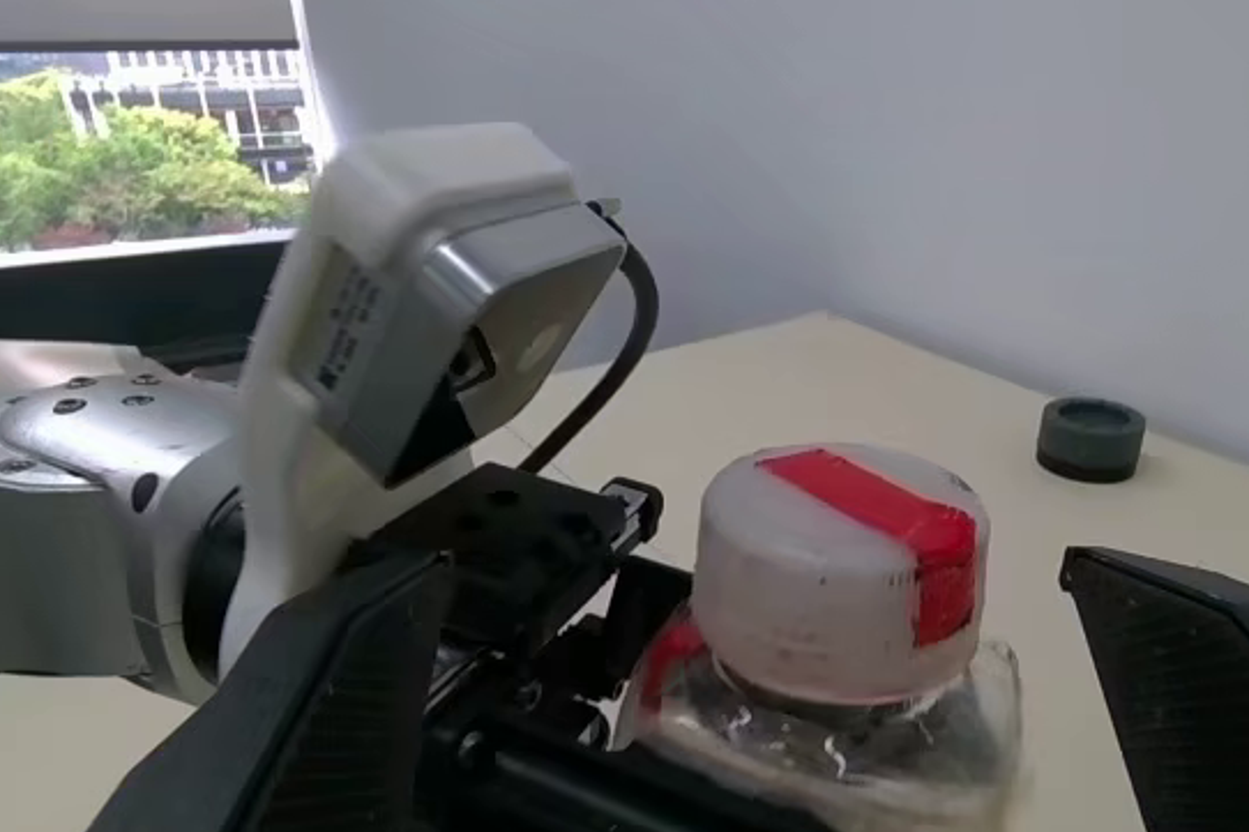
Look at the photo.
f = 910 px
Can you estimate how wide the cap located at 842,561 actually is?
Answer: 1.4 inches
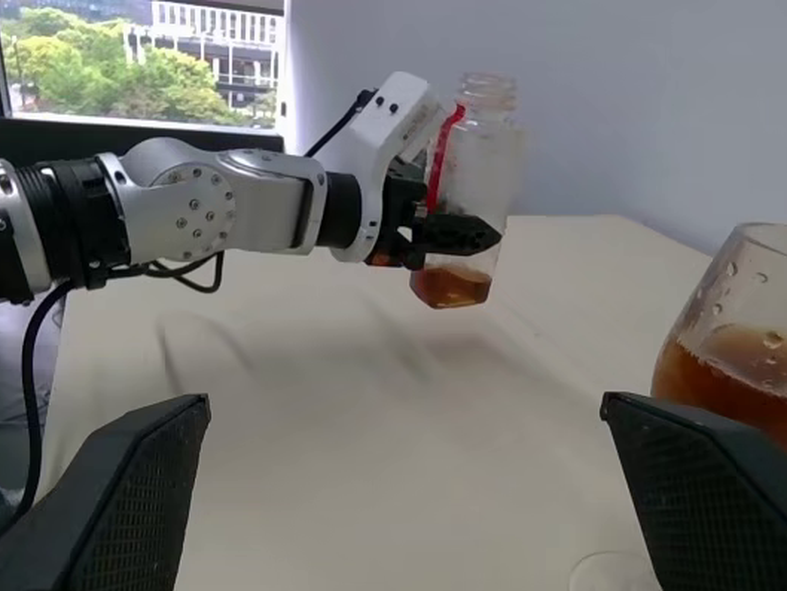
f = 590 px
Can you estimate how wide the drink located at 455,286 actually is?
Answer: 1.2 inches
